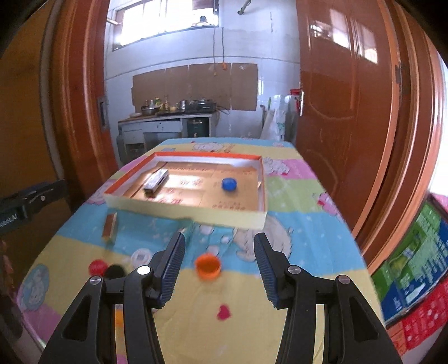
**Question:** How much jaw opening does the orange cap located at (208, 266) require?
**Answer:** roughly 0.03 metres

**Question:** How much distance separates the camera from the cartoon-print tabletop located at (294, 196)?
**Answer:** It's about 0.33 metres away.

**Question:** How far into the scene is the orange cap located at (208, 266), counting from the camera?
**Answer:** It's about 0.19 metres away.

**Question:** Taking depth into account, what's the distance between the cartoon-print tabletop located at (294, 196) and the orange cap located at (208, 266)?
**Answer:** 0.23 metres or so.

